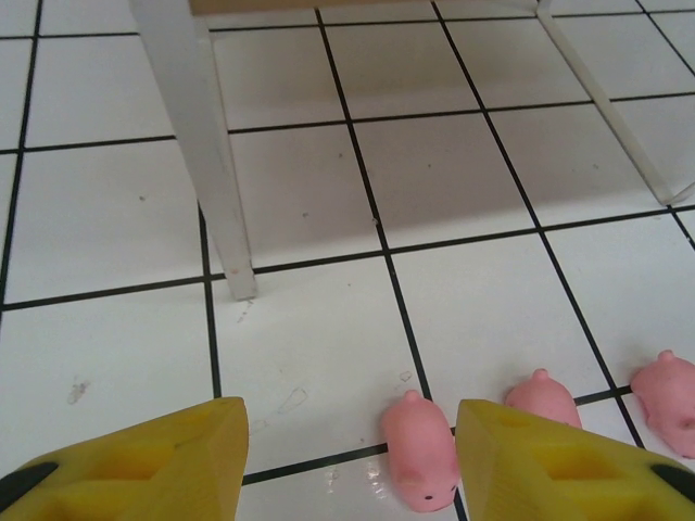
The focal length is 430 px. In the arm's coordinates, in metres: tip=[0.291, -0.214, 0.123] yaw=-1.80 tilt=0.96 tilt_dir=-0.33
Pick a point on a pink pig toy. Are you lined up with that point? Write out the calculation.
Pink pig toy: pixel (665, 385)
Spot straight below the gripper: (315, 456)
Gap right in the picture ≈ 0.163 m
Gap up in the picture ≈ 0.030 m
Picture right, in the arm's axes = (cos(yaw), sin(yaw)) = (cos(-1.80), sin(-1.80)) = (-0.227, -0.974)
Picture up, in the arm's axes = (-sin(yaw), cos(yaw)) = (0.974, -0.227)
Move = gap right * picture right + gap up * picture up = 0.163 * (-0.227, -0.974) + 0.030 * (0.974, -0.227) = (-0.008, -0.166) m
New position = tip + move = (0.291, -0.214) + (-0.008, -0.166) = (0.283, -0.380) m
Distance to move = sqrt((-0.008)^2 + (-0.166)^2) = 0.166 m
Lined up (within 0.02 m)? 0.166 >= 0.02, so no
